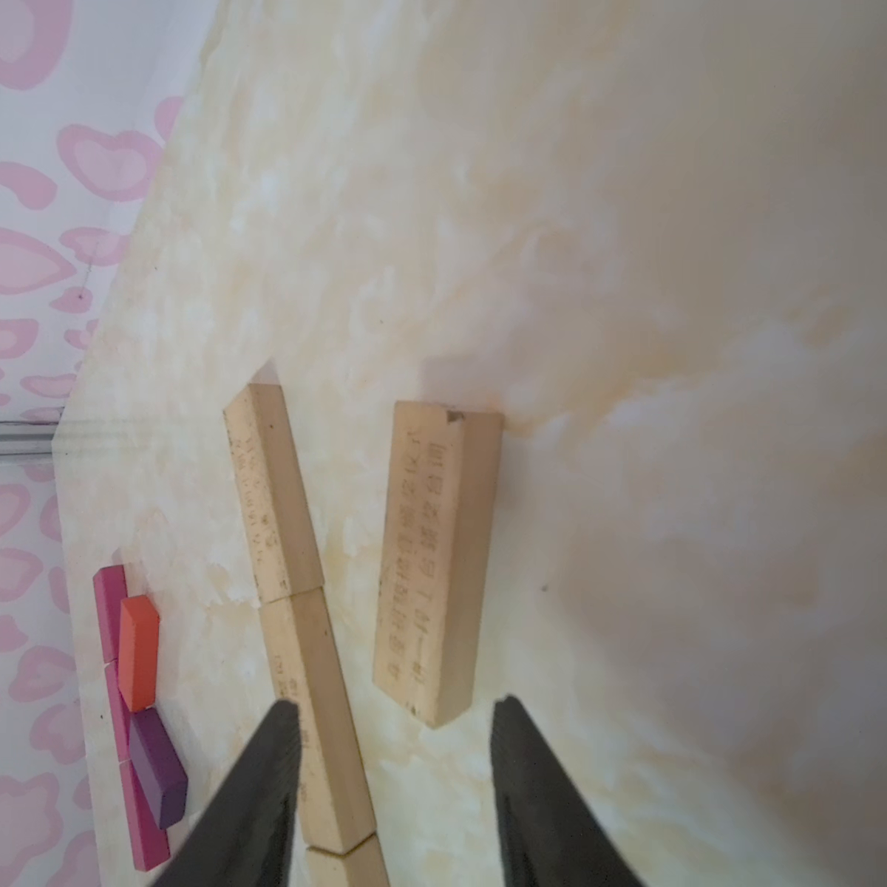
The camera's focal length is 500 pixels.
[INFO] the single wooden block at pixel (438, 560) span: 0.075 m
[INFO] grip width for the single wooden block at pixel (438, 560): 0.028 m
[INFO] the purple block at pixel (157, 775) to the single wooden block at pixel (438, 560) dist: 0.265 m
